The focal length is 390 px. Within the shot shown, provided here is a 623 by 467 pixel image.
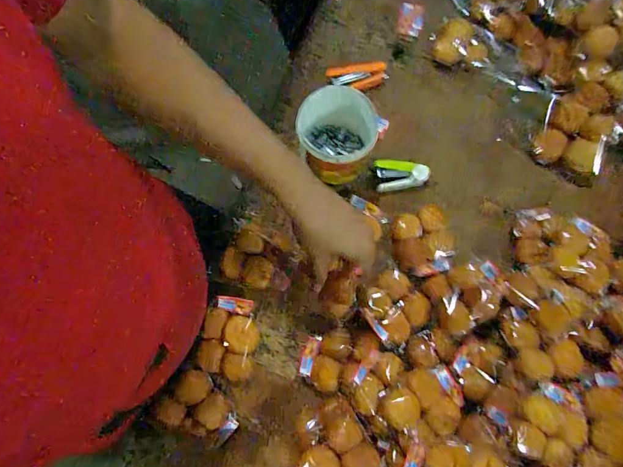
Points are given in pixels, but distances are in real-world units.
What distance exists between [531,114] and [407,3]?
11.60 inches

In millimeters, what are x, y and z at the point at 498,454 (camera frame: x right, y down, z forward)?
(225, 265, 460)

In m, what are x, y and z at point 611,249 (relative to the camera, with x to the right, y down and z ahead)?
(0.457, 0.024, 0.587)

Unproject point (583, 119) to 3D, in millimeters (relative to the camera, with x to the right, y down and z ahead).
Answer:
(437, -182, 624)

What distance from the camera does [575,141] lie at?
62.6 centimetres

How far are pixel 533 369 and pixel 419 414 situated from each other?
16.6 cm

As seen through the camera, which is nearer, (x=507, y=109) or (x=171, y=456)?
(x=171, y=456)

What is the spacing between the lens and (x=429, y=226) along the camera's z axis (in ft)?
1.928

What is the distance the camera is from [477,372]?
0.529 m

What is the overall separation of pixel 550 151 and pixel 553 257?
19.1cm

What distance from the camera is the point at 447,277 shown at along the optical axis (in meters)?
0.577

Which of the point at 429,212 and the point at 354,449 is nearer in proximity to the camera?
the point at 354,449

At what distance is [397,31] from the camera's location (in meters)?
0.699

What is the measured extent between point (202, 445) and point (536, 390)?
0.438 m

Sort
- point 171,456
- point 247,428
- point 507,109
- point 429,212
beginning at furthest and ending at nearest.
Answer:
point 507,109 > point 429,212 > point 247,428 > point 171,456

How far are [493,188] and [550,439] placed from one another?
1.311 feet

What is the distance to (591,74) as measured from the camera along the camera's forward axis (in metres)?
0.630

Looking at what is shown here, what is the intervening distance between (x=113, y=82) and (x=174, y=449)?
1.411 ft

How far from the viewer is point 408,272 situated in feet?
1.936

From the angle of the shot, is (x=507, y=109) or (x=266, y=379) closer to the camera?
(x=266, y=379)

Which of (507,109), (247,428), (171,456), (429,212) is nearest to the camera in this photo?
(171,456)

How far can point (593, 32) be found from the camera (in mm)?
631

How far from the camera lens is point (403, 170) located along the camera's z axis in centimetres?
61.8
